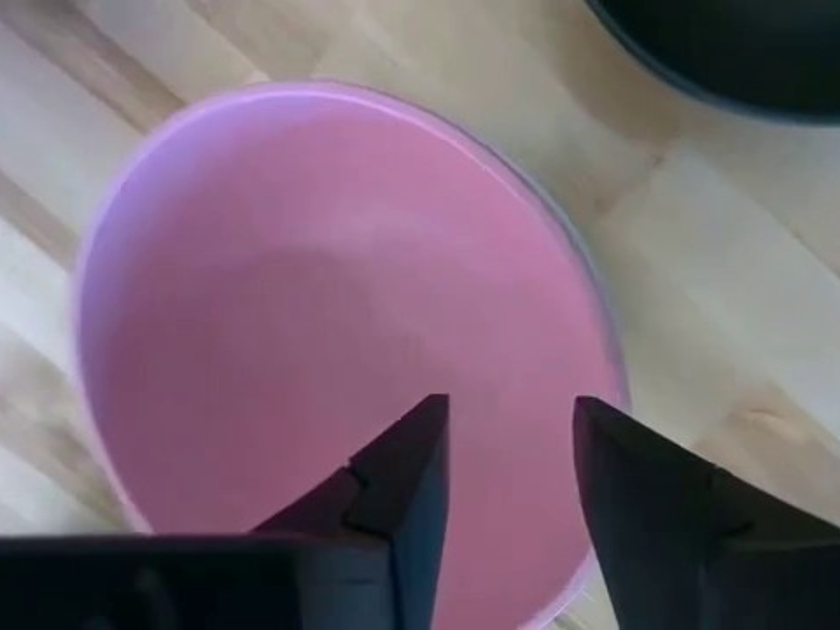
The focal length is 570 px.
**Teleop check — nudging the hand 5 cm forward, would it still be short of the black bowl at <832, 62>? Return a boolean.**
true

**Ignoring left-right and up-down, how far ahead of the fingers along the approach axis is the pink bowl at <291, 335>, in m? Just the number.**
0.088

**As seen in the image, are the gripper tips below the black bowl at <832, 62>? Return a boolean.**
true

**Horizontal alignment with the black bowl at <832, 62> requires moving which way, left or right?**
right

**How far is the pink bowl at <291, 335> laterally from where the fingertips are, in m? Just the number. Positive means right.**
-0.070

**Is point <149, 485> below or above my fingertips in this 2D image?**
below

